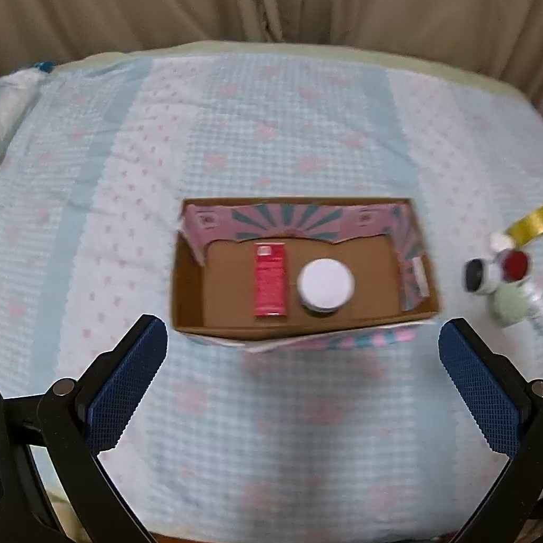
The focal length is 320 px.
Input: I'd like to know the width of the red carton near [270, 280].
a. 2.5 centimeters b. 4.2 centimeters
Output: b. 4.2 centimeters
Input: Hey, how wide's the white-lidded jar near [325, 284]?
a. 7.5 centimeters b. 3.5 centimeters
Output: a. 7.5 centimeters
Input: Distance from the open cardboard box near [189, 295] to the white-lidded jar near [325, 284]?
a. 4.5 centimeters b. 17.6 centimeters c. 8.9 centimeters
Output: b. 17.6 centimeters
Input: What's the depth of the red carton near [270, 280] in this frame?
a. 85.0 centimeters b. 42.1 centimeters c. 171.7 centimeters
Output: b. 42.1 centimeters
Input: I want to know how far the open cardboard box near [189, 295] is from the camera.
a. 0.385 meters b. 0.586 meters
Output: a. 0.385 meters
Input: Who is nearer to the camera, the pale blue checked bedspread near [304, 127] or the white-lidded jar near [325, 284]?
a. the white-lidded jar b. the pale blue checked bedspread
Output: a. the white-lidded jar
